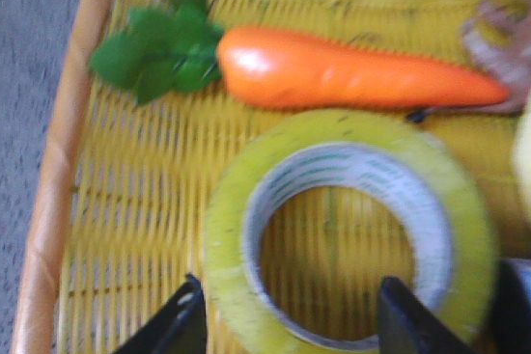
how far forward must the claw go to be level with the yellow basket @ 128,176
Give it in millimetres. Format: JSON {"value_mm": 109}
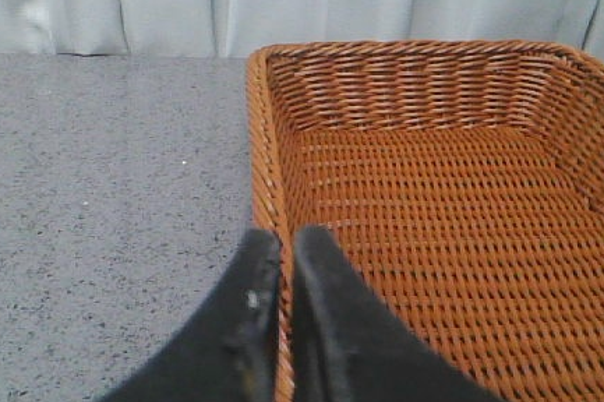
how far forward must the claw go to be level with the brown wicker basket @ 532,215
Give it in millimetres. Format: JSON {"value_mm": 254}
